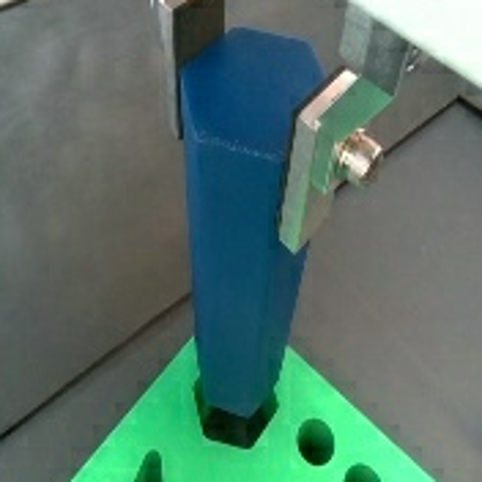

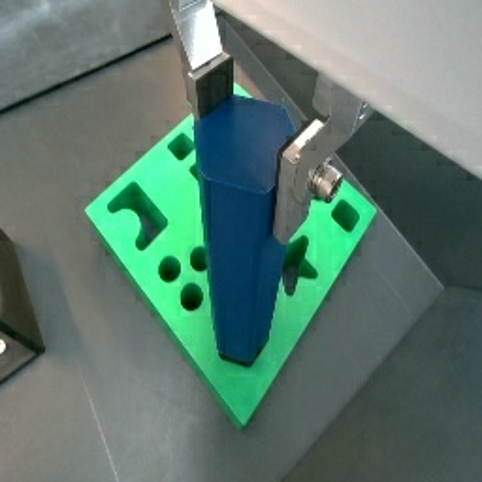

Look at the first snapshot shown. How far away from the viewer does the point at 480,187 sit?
About 0.440 m.

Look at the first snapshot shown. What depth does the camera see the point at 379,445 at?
0.250 m or so.

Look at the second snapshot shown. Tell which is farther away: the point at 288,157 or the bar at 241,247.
The bar at 241,247 sits farther back.

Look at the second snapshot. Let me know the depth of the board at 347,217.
0.346 m from the camera.

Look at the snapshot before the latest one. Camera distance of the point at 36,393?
0.309 m or so.

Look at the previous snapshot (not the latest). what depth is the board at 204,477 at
The board at 204,477 sits about 0.239 m away.

